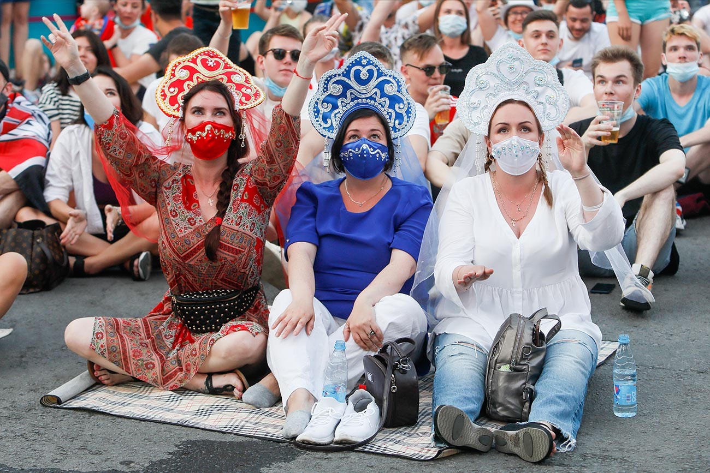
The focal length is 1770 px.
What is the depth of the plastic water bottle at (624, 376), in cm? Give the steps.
Edges: (624, 334), (625, 417)
Physical size across the line of sight: about 36.0 cm
Size in pixels = sqrt((625 - 624)^2 + (417 - 334)^2) = 83 px
Distance = focal length * physical size / size in pixels = 1770 * 36.0 / 83 = 767.7 cm
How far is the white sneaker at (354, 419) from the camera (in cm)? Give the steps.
Edges: (364, 389), (341, 443)
Physical size across the line of sight: about 24.2 cm
Size in pixels = sqrt((364 - 341)^2 + (443 - 389)^2) = 59 px
Distance = focal length * physical size / size in pixels = 1770 * 24.2 / 59 = 726.0 cm
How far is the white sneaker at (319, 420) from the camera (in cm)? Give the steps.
Edges: (331, 397), (312, 444)
Physical size across the line of sight: about 20.5 cm
Size in pixels = sqrt((331 - 312)^2 + (444 - 397)^2) = 51 px
Distance = focal length * physical size / size in pixels = 1770 * 20.5 / 51 = 711.5 cm
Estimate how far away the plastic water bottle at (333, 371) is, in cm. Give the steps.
Edges: (341, 340), (334, 399)
Physical size across the line of sight: about 25.8 cm
Size in pixels = sqrt((341 - 334)^2 + (399 - 340)^2) = 59 px
Distance = focal length * physical size / size in pixels = 1770 * 25.8 / 59 = 774.0 cm
